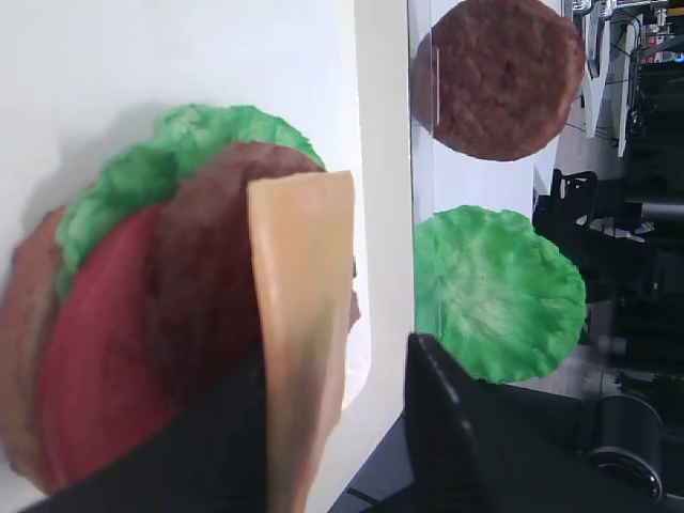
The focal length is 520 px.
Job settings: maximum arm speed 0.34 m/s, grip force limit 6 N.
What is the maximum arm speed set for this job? 0.34 m/s
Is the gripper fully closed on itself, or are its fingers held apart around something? The fingers are held apart, closed around an object.
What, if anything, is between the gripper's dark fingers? A flat, tan-orange piece
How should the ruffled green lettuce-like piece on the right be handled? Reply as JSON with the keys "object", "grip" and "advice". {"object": "ruffled green lettuce-like piece", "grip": "gentle", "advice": "Pinch it lightly by the edge and lift slowly so it does not crumple or tear."}
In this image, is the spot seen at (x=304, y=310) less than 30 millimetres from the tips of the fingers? yes
